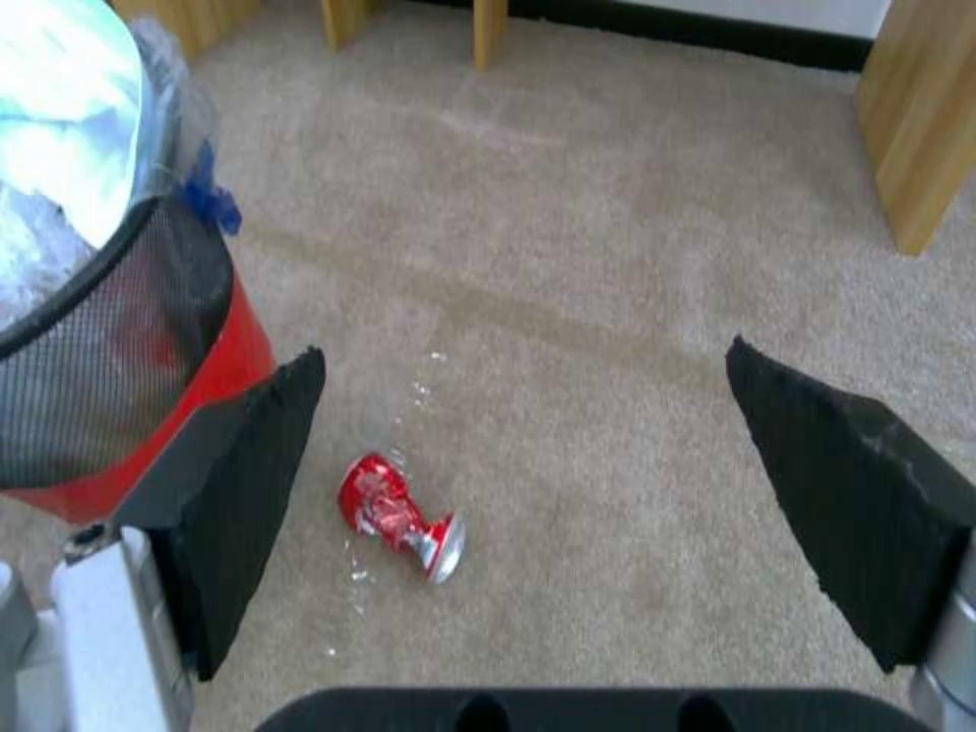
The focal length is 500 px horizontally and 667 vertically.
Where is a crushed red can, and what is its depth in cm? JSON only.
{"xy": [399, 516], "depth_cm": 44.3}
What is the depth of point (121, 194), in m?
0.265
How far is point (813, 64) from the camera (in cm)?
101.3
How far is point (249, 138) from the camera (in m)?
0.871
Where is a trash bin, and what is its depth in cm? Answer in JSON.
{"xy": [220, 351], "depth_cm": 34.0}
